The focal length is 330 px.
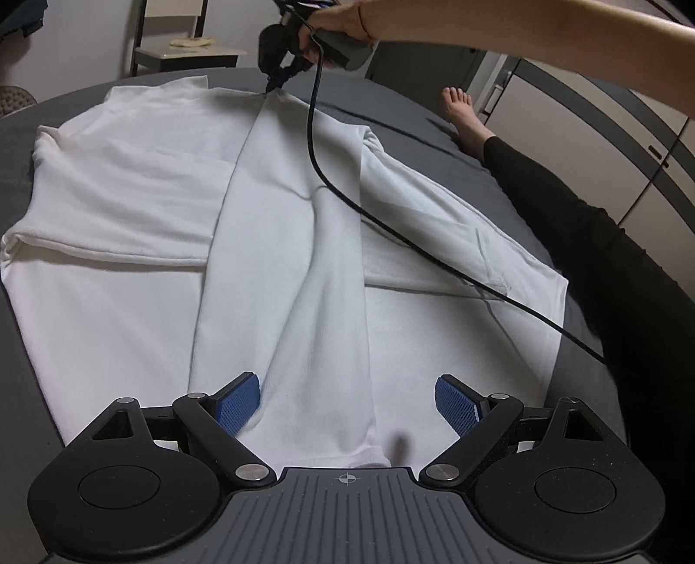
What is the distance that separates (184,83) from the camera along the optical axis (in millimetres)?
347

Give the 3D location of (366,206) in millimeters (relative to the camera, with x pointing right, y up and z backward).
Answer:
(19, 89, -298)

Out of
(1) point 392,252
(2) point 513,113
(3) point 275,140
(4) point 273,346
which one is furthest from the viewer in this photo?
(2) point 513,113

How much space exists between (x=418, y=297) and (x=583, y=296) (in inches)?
12.02

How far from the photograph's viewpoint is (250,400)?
0.132m

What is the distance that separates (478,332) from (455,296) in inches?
1.50

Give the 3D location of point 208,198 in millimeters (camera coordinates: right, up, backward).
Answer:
(-110, 81, -234)

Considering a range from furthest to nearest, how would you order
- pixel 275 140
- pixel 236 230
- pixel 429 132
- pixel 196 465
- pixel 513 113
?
pixel 513 113
pixel 429 132
pixel 275 140
pixel 236 230
pixel 196 465

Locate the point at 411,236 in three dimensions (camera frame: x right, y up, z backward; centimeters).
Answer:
(6.0, 6.0, -29.3)

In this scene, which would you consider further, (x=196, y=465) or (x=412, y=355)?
(x=412, y=355)

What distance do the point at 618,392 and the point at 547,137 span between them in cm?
192.9

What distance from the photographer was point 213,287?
0.181m

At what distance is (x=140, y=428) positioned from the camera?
0.068 meters

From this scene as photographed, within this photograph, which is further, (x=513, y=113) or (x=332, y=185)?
(x=513, y=113)

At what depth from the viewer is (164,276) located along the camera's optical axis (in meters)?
0.177

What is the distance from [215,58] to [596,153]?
2123 millimetres

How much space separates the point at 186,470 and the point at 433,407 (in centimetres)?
15.6

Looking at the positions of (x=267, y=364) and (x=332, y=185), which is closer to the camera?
(x=267, y=364)

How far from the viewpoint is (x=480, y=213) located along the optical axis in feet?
1.263

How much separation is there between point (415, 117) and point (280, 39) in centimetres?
47.2

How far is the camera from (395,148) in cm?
47.2

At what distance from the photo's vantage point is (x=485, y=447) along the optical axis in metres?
0.068

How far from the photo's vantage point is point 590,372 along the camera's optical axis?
0.885 feet
